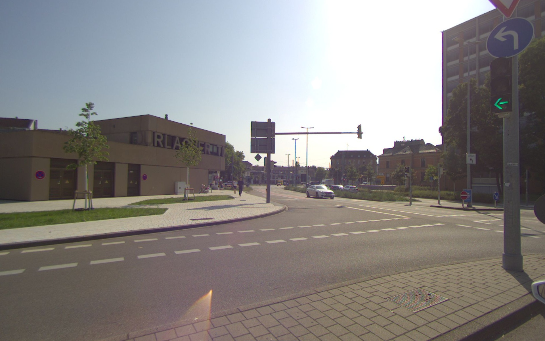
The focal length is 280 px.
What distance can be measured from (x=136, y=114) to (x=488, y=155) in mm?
40375

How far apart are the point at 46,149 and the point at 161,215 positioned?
1379 cm

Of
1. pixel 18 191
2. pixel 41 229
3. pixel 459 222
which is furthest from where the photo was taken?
pixel 18 191

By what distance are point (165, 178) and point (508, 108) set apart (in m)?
40.4

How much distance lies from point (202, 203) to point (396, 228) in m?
12.6

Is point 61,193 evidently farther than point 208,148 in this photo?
No

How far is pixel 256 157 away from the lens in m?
21.6

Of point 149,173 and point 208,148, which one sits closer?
point 149,173

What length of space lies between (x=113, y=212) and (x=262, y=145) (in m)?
12.0

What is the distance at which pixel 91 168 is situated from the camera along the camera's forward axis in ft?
72.0

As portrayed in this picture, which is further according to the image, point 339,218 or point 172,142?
point 172,142

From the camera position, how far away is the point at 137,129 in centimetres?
2723

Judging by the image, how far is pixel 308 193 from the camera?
104 feet

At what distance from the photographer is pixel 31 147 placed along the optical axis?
18.4 m

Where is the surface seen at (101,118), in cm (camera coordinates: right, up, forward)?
(-1815, 548, 2934)

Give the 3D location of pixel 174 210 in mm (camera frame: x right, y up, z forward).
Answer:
(-4946, -1813, 13796)

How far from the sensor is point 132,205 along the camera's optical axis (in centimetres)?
1628

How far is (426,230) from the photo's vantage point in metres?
8.38

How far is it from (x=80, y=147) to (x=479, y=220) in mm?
19288

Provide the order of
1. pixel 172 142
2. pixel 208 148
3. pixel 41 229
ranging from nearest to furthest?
pixel 41 229
pixel 172 142
pixel 208 148

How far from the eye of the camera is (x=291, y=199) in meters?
23.8

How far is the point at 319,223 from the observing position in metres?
9.68

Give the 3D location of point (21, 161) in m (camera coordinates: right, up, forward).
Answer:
(-16.89, 0.70, 18.69)
